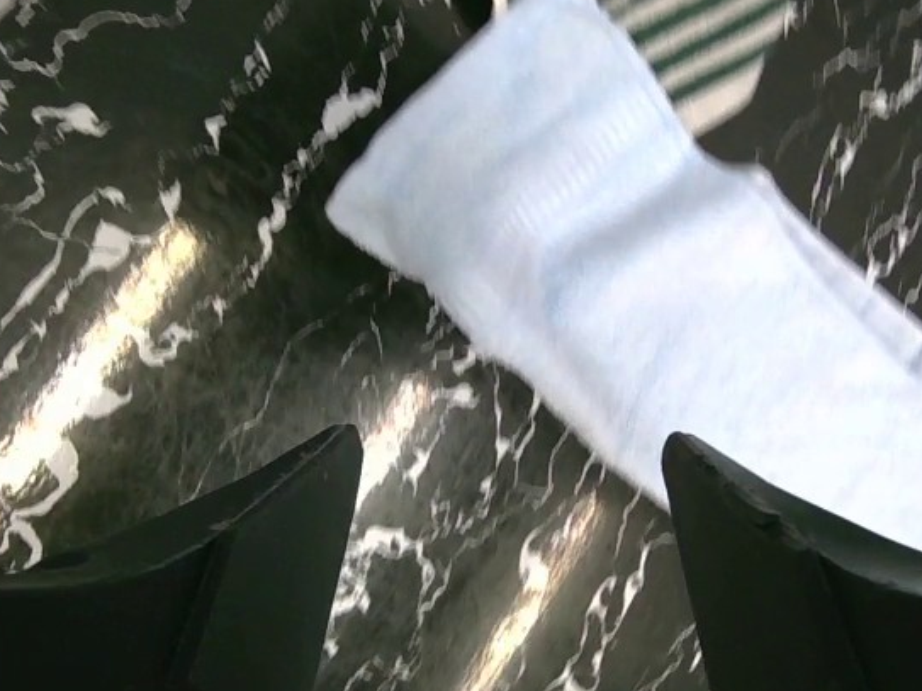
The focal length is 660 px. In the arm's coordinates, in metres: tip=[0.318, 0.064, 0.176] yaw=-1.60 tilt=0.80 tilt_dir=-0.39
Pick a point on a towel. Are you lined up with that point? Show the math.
Towel: at (640, 275)
Going straight down, the gripper lands at: (390, 355)
Error right in the image ≈ 0.118 m
Error up in the image ≈ 0.037 m
Image right, in the arm's axes = (cos(yaw), sin(yaw)) = (cos(-1.60), sin(-1.60)) = (-0.029, -1.000)
Image up, in the arm's axes = (-sin(yaw), cos(yaw)) = (1.000, -0.029)
Move = error right × image right + error up × image up = 0.118 × (-0.029, -1.000) + 0.037 × (1.000, -0.029) = (0.034, -0.119) m
Goal = tip + move = (0.318, 0.064) + (0.034, -0.119) = (0.352, -0.055) m
Length of the move = √(0.034² + (-0.119)²) = 0.124 m
Lined up (within 0.02 m)? 0.124 ≥ 0.02, so no
